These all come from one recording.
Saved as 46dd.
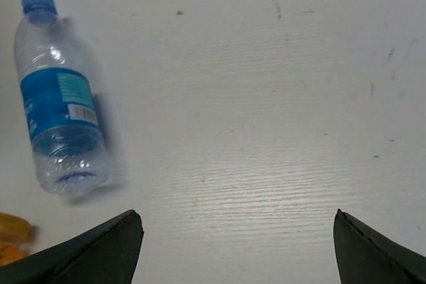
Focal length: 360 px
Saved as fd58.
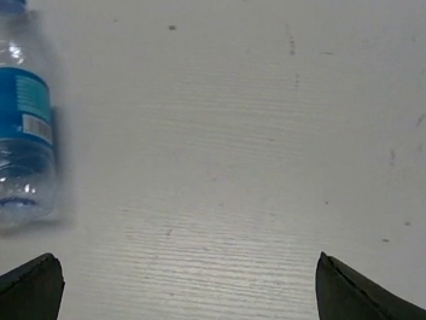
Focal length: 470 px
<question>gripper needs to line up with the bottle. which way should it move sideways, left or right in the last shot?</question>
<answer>left</answer>
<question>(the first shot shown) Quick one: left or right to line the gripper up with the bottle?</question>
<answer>left</answer>
